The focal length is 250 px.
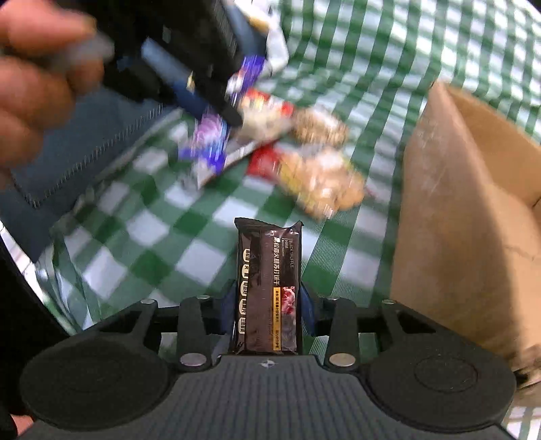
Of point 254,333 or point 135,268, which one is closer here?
point 254,333

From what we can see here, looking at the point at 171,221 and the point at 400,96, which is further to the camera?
the point at 400,96

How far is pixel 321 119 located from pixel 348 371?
33.0cm

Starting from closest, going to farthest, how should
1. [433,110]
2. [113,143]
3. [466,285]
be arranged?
1. [466,285]
2. [433,110]
3. [113,143]

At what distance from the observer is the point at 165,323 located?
0.274ft

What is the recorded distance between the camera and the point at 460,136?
0.136 metres

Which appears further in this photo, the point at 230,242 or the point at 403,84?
the point at 403,84

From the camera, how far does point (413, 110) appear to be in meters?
0.432

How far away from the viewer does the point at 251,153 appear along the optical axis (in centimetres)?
29.3

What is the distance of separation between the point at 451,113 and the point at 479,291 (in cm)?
16.6

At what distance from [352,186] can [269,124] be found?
4.45 inches

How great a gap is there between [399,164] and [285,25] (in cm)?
39.7

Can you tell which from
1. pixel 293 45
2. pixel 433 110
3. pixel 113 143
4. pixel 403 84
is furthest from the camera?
pixel 293 45

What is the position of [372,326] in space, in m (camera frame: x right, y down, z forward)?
(0.039, 0.037, 0.084)

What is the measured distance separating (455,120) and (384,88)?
374 millimetres

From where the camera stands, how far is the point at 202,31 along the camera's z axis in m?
0.094

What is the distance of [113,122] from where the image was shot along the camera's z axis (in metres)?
0.239

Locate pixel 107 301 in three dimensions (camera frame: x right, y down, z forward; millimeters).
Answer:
(-134, 62, 172)

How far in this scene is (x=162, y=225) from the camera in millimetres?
224

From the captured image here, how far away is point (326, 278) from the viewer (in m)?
0.212

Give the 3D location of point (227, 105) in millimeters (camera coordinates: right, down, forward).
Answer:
(-28, -84, 161)

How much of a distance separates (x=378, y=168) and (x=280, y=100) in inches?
8.14

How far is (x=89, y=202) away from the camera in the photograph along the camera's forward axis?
0.225m
